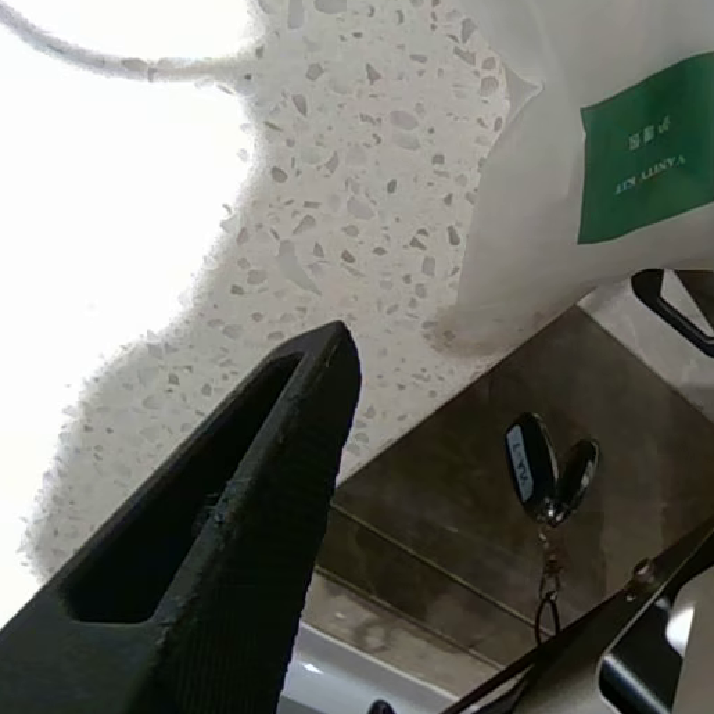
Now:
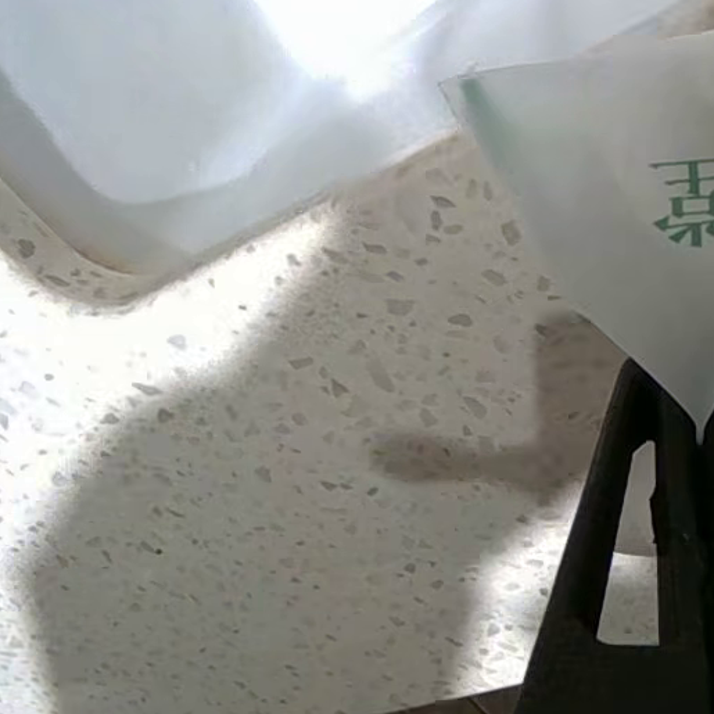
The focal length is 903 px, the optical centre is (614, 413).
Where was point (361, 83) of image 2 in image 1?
out of view
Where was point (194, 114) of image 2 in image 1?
out of view
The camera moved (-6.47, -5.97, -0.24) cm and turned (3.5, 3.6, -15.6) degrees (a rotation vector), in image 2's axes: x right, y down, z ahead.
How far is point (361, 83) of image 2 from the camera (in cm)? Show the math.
In image 1: out of view, so can't triangulate
Depth by eye: about 13.8 cm
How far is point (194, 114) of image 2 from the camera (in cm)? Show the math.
In image 1: out of view, so can't triangulate
Depth by eye: about 14.4 cm
